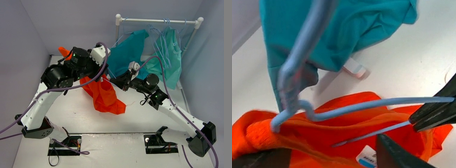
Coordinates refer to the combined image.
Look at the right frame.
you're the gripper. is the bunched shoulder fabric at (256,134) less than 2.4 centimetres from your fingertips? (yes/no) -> No
